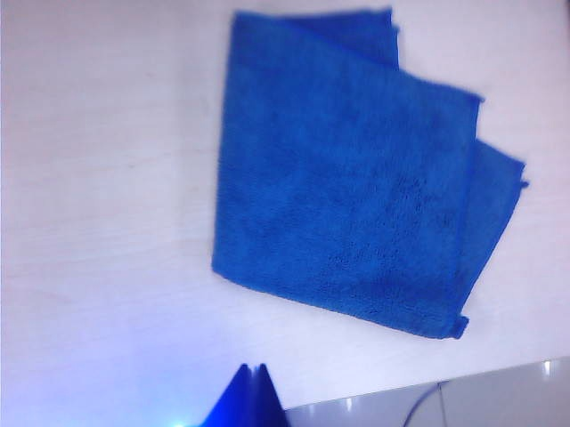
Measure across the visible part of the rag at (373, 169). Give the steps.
Physical size ~ 21.3 cm
Edge pixels: (219, 155), (526, 184)
Size in pixels = sqrt((526 - 219)**2 + (184 - 155)**2) = 308 px
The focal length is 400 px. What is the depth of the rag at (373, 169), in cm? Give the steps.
Distance = focal length * physical size / size in pixels = 400 * 21.3 / 308 = 27.7 cm
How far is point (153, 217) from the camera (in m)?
0.275
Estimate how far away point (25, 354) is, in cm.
27.1
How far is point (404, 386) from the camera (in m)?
0.284
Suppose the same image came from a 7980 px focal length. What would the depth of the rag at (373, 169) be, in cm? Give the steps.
Distance = focal length * physical size / size in pixels = 7980 * 21.3 / 308 = 551.9 cm
